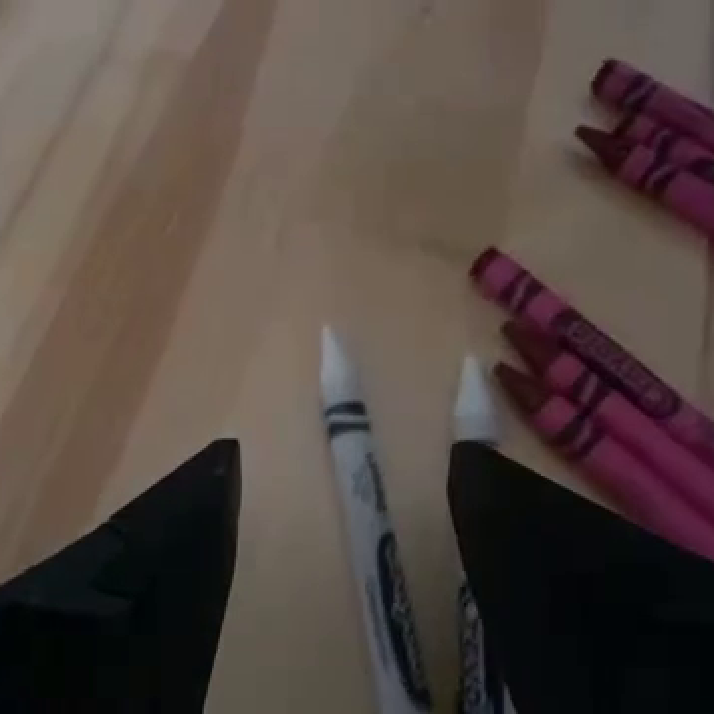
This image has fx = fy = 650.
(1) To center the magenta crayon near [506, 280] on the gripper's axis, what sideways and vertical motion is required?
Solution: 3.6 cm right, 2.5 cm up
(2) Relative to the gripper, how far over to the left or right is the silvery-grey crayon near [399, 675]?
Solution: 0.8 cm right
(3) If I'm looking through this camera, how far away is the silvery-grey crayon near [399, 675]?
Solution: Around 11.1 cm
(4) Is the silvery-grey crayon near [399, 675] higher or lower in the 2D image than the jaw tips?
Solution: Lower
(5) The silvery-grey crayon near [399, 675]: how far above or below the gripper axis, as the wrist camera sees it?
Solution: 3.3 cm down
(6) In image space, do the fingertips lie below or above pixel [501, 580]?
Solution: Above
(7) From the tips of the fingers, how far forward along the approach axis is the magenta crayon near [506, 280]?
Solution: Around 4.0 cm
